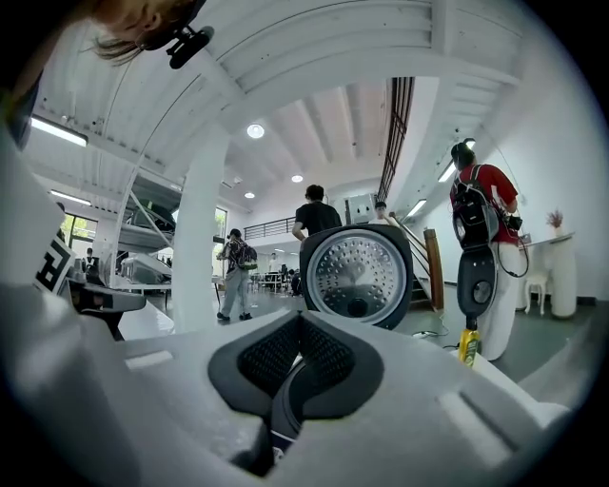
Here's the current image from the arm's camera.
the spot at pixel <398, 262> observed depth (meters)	0.286
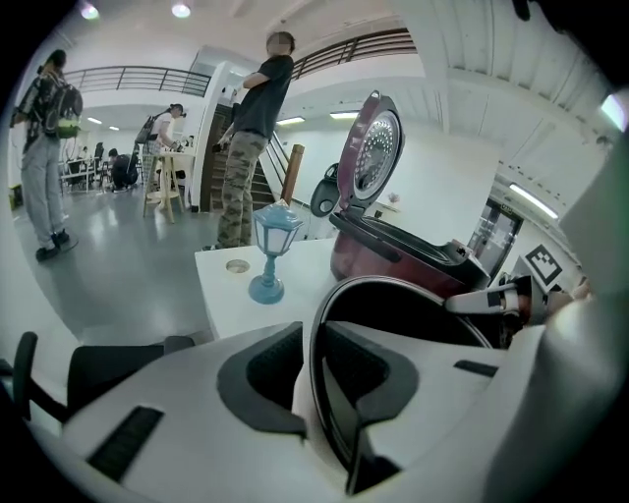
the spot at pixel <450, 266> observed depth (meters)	0.196
